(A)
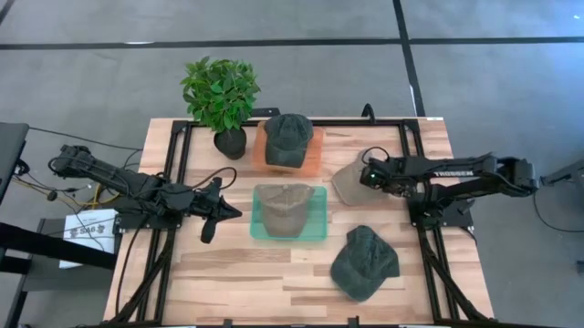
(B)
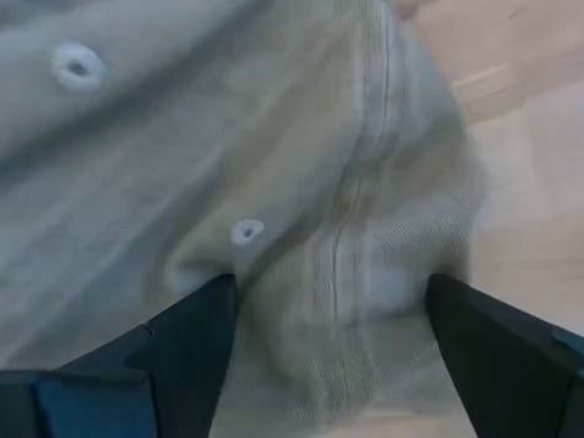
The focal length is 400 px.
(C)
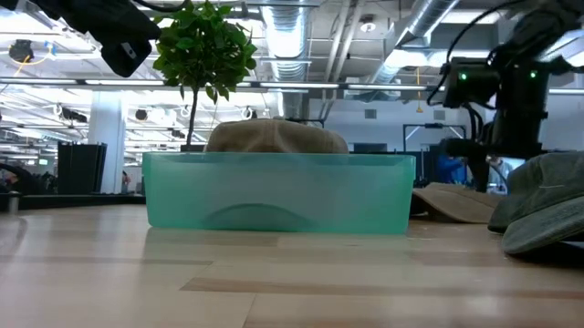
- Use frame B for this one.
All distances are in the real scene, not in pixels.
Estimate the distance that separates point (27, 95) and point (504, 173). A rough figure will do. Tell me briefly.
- roughly 0.13 meters
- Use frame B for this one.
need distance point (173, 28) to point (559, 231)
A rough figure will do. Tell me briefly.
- Close to 0.12 meters.
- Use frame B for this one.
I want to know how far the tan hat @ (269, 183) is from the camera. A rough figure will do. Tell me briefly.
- 0.11 meters, roughly.
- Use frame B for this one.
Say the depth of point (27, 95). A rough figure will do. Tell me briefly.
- It's about 0.10 meters away.
